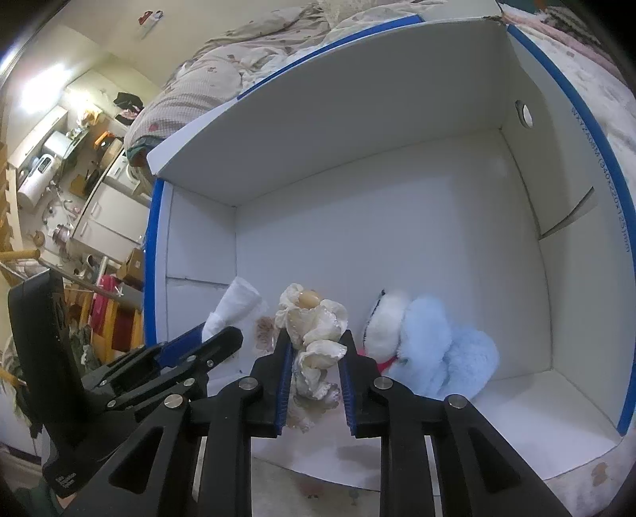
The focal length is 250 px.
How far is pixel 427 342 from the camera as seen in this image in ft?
0.392

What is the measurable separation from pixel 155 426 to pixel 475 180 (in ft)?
0.808

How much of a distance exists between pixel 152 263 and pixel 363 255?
198 millimetres

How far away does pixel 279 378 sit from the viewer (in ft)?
0.277

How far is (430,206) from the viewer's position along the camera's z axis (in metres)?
0.181

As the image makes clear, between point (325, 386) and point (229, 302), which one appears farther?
point (229, 302)

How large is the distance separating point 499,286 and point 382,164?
0.488ft

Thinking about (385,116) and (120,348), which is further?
(120,348)

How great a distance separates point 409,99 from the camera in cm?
13.8

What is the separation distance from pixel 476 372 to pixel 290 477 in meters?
0.200

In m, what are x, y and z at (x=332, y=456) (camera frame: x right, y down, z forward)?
(0.008, 0.091, 0.099)

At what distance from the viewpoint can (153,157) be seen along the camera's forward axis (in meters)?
0.202

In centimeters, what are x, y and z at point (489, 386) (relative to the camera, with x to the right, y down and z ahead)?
(13.0, 8.3, 13.5)

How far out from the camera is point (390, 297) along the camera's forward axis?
0.487ft

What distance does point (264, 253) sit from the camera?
0.269 m

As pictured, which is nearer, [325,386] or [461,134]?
[325,386]

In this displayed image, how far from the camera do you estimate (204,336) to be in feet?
0.540

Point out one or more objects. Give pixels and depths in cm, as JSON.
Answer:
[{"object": "box floor", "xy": [397, 222], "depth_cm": 19.5}]
